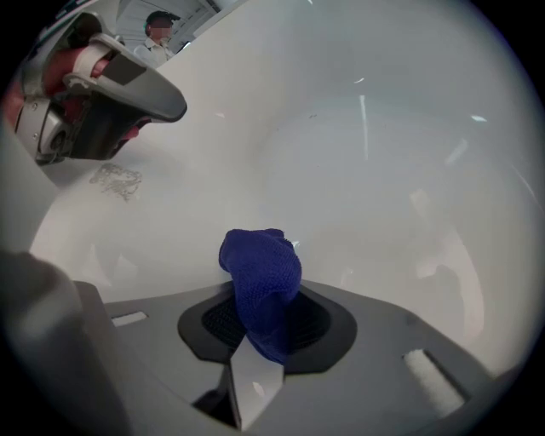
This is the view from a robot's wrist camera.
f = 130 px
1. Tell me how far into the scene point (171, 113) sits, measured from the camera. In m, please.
About 0.070 m.
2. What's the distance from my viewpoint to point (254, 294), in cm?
About 6.5 cm.
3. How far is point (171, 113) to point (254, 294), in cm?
About 14.5 cm.
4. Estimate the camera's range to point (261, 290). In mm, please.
About 65 mm.
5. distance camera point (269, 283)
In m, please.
About 0.066 m.
